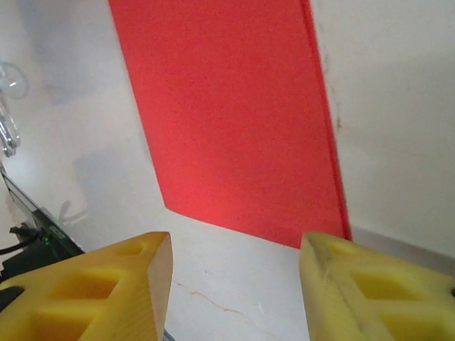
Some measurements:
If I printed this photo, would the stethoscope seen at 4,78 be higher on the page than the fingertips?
Yes.
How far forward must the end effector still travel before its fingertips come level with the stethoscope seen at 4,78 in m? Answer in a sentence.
In the gripper's forward direction, the gap from the tips to the stethoscope seen at 4,78 measures 0.280 m.
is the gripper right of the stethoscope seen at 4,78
yes
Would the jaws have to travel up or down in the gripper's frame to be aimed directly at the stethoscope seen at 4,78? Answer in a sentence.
In the end effector's frame, pointing straight at the stethoscope seen at 4,78 requires the gripper to move down.
